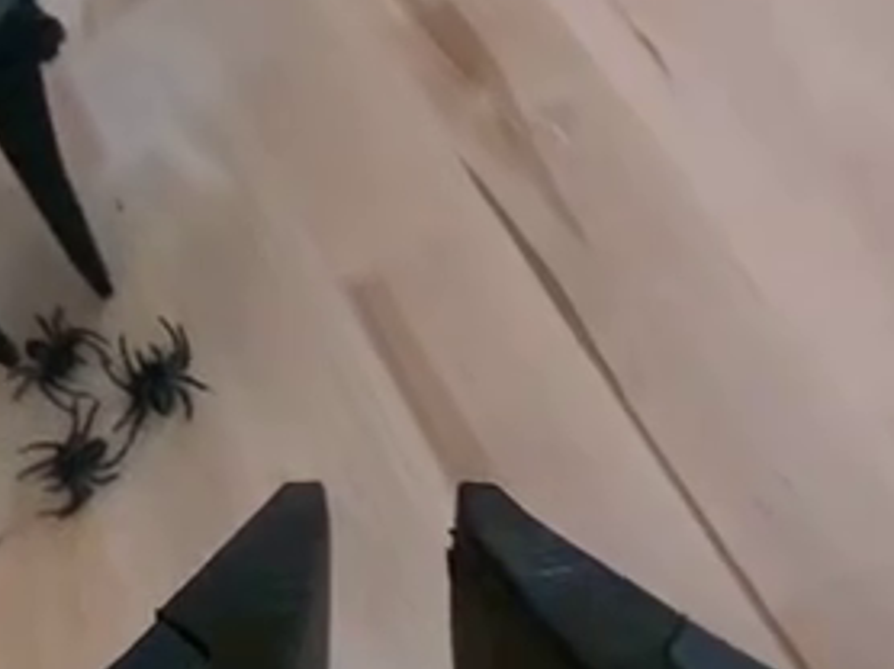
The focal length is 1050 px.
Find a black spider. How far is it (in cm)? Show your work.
Position in the image: (69, 342)
Opposite edges: (45, 397), (77, 327)
Size in the image = √((77 - 45)² + (397 - 327)²) = 77 px
Actual size ≈ 2.2 cm
Depth = focal length · actual size / size in the image = 1050 · 2.2 / 77 = 30.0 cm
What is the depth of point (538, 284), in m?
0.258
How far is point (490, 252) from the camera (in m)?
0.265
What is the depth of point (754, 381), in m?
0.233
